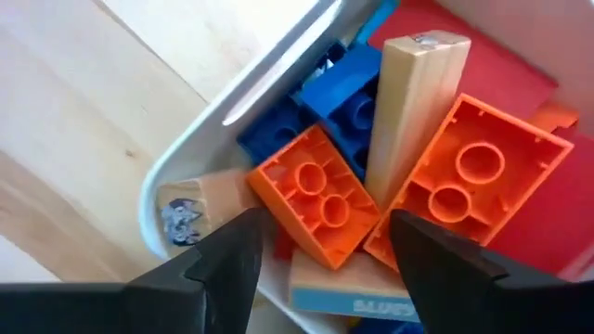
If someone who confuses left with right were asked to point at the object on the left here, which would they point at, the orange block at (x=306, y=185) or the red block at (x=502, y=80)?
the red block

In image pixel coordinates, with x growing rightward, does the red block at (x=502, y=80) have a larger x value than the blue block at (x=283, y=122)?
yes

